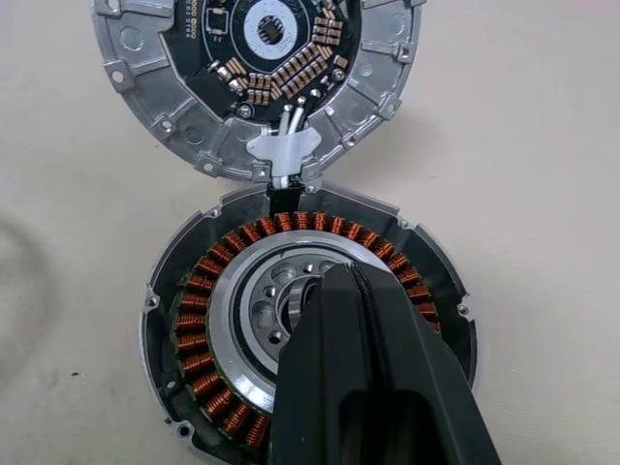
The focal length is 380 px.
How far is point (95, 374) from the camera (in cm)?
11.4
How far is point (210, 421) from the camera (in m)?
0.09
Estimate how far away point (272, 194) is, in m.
0.13
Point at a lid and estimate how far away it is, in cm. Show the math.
Position in the image: (259, 89)
Edges: (120, 93), (400, 93)
Size in pixels = 400 − 120 = 280 px
Actual size ≈ 8.5 cm
Depth = focal length × actual size / size in pixels = 380 × 8.5 / 280 = 11.5 cm
